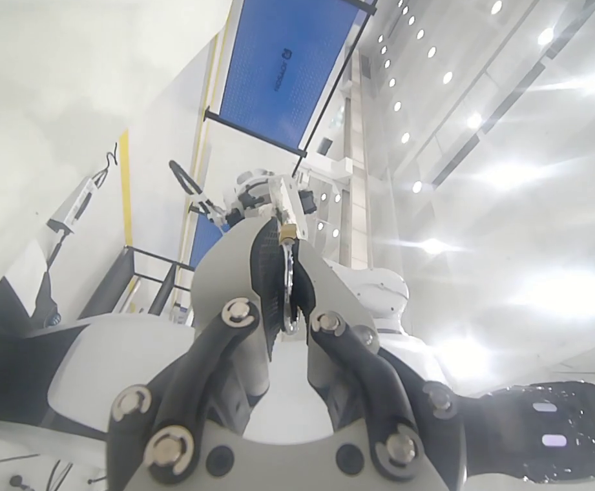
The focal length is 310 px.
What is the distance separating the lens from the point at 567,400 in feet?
1.60

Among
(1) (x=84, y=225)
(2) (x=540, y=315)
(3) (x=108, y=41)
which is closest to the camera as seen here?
(3) (x=108, y=41)

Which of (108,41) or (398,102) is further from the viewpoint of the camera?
(398,102)

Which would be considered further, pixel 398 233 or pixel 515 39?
pixel 398 233

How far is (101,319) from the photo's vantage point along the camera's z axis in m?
0.53

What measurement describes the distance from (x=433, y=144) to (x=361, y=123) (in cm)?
231.8

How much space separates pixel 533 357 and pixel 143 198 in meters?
4.21

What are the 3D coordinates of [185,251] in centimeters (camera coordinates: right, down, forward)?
(-185.0, 10.0, 507.2)

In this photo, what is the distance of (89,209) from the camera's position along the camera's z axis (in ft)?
5.26

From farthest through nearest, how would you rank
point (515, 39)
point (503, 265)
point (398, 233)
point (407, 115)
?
point (407, 115)
point (398, 233)
point (515, 39)
point (503, 265)

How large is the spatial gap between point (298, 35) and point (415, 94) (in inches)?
186.97

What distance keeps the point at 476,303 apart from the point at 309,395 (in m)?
4.42

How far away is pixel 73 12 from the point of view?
180 mm

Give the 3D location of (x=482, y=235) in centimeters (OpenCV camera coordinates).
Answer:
(258.8, -14.0, 426.9)

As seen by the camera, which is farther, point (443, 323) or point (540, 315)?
point (443, 323)

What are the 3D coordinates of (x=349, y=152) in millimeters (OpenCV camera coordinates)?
(1238, -2217, 7414)

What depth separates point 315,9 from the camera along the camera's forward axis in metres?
2.56

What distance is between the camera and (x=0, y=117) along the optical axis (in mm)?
161

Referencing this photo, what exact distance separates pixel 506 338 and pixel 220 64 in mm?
4380

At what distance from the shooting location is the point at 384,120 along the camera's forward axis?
7.44 metres

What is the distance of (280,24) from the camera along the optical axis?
8.762 feet

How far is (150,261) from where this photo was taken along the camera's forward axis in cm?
286.7

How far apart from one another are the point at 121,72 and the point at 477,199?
16.705ft
